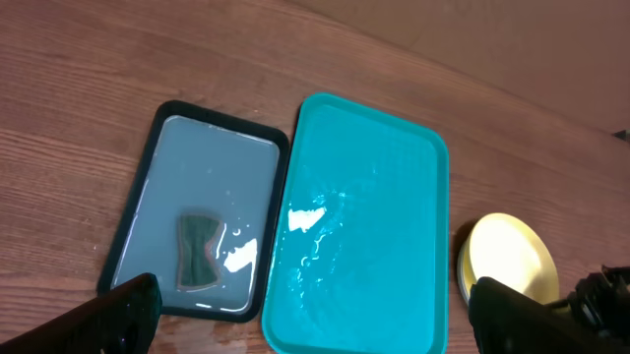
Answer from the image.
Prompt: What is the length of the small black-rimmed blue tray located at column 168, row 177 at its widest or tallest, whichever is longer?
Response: 27.6 centimeters

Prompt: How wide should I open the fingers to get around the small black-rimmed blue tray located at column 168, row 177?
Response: 19.6 centimeters

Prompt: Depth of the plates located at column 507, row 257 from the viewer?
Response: 60.0 centimeters

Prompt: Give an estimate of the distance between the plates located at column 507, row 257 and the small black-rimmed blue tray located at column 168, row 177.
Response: 60.6 centimeters

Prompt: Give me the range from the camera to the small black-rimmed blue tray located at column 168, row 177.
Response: 43.4 centimeters

